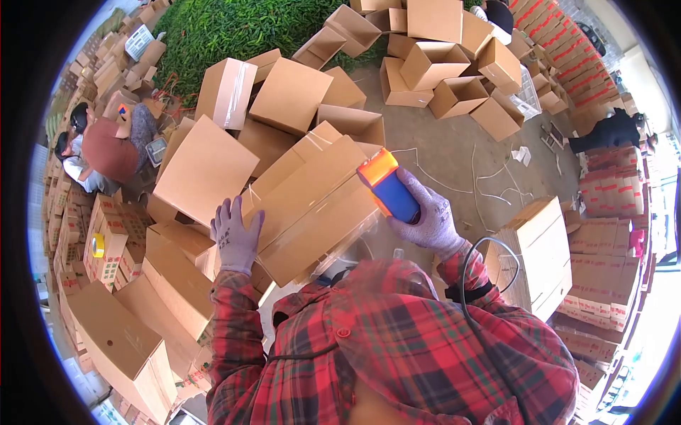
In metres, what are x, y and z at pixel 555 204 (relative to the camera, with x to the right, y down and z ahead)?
(0.900, -0.057, 0.696)

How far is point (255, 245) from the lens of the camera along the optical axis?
36.5 centimetres

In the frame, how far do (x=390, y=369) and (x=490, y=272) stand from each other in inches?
33.55

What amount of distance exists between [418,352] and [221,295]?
0.990ft

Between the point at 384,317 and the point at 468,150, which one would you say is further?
the point at 468,150

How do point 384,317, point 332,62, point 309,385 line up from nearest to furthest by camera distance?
point 309,385 → point 384,317 → point 332,62

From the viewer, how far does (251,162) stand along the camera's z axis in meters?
0.753

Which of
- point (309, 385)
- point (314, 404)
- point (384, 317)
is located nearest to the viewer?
point (314, 404)

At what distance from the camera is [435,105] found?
1314 millimetres

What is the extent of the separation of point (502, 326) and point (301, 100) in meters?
1.102

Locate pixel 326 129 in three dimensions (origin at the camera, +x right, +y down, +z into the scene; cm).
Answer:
(-13.0, -34.0, 79.4)

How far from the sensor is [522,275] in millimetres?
660

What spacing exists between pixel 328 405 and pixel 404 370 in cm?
7.9

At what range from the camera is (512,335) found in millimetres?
171

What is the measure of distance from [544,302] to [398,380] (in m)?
0.954

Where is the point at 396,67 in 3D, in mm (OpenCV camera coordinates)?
(242, -1002, 1189)

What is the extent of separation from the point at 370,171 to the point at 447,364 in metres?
0.278

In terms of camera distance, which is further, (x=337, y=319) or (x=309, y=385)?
(x=337, y=319)

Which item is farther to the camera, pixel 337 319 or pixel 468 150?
pixel 468 150

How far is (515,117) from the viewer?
1.187m

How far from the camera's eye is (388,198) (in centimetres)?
33.4

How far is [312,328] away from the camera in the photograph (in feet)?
0.794

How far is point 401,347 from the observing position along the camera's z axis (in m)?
0.197
